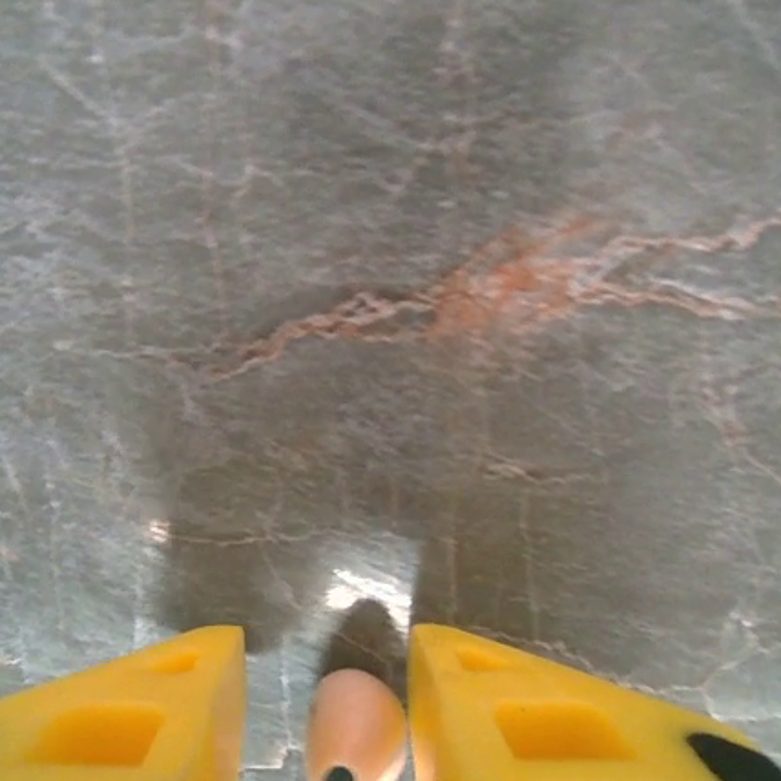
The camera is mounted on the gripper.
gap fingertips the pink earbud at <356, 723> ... 9 mm.
